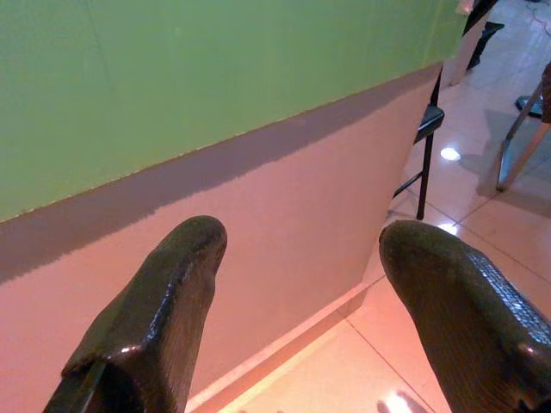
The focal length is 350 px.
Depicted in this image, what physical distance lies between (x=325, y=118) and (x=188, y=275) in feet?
1.17

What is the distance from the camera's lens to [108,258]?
33.8 centimetres

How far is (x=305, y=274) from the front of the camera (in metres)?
0.64

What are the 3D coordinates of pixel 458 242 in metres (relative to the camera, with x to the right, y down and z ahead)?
(0.040, 0.007, 0.079)

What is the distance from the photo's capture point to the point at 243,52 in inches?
10.79

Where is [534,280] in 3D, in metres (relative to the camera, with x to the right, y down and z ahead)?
(0.661, 0.181, 0.921)

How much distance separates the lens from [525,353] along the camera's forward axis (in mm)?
56

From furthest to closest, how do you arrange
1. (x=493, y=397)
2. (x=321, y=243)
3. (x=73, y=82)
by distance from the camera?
(x=321, y=243)
(x=73, y=82)
(x=493, y=397)

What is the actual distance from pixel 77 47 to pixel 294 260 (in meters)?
0.43

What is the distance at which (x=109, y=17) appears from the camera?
0.21 metres

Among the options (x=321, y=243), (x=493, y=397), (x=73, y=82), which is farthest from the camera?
(x=321, y=243)

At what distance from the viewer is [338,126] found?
0.42 metres

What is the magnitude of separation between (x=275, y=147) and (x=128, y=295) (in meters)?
0.33

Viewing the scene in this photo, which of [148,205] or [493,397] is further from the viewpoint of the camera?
[148,205]

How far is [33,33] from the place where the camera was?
0.20 metres

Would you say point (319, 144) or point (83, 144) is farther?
point (319, 144)

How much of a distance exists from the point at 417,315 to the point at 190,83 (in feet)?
0.78

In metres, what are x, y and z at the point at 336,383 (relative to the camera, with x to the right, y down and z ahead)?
(0.115, 0.364, 0.742)

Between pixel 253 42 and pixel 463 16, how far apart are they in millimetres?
306

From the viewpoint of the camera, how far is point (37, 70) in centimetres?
20.5

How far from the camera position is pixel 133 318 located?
0.06 meters

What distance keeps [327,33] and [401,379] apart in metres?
0.71
